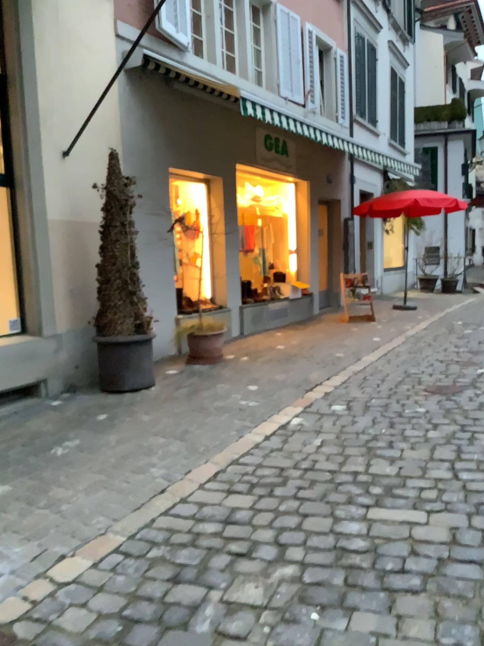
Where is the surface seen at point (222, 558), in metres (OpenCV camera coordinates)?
(-0.08, 1.06, 2.38)

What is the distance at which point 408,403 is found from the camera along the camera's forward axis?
4289 millimetres

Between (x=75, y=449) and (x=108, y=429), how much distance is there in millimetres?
386

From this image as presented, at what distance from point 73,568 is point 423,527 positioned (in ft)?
5.15

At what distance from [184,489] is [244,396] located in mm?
1723

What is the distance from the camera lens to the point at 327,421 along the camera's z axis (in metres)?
4.05

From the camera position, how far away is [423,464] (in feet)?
10.2

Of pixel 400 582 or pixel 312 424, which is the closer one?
pixel 400 582

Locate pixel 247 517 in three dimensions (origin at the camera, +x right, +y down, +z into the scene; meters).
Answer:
(0.03, 1.01, 2.72)

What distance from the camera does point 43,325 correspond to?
4.84m

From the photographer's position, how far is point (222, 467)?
11.0 ft

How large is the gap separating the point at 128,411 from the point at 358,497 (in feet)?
7.22

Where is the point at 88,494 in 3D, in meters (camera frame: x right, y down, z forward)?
(-0.85, 0.99, 3.01)

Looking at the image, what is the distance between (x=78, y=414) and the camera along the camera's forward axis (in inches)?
171

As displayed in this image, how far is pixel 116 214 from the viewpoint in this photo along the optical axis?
4875 mm

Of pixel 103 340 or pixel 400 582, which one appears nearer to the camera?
pixel 400 582

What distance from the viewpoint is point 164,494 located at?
9.88 feet

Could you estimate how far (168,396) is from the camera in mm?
4746

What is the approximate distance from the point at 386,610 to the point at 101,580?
1164mm

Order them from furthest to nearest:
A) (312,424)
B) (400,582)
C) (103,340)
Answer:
(103,340)
(312,424)
(400,582)

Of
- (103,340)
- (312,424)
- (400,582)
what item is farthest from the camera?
(103,340)

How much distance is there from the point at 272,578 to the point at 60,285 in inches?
141
